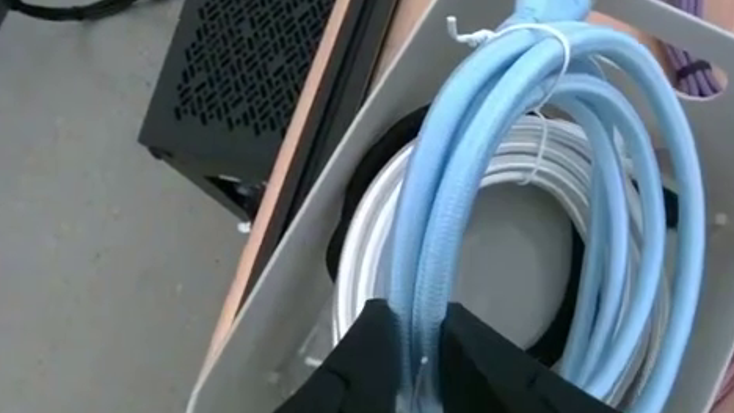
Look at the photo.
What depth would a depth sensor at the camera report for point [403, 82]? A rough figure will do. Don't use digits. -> one hundred seventy-three millimetres
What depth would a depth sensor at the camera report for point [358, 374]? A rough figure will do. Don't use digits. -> seventy-one millimetres
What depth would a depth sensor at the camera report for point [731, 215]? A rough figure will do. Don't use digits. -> one hundred eighty-three millimetres
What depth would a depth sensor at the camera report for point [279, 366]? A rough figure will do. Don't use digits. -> one hundred sixty-seven millimetres
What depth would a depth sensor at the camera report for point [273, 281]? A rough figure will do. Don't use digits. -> one hundred fifty-two millimetres
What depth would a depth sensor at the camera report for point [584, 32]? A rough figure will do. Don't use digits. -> one hundred sixteen millimetres
